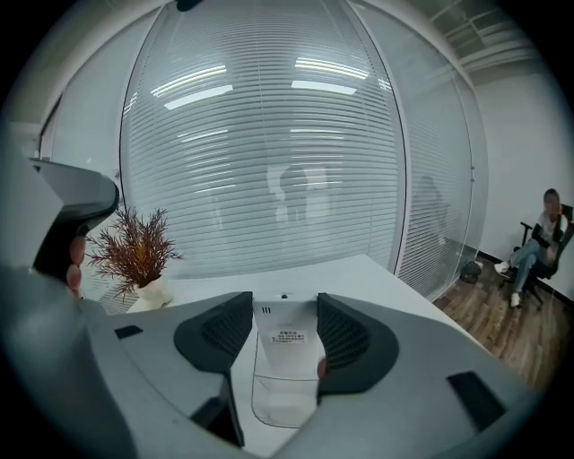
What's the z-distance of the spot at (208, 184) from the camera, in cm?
36.1 centimeters

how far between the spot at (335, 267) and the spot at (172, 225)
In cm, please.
55.8 centimeters

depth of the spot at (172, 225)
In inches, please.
14.5 inches

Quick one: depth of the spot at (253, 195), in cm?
38.8 centimeters

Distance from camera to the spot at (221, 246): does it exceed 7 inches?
yes

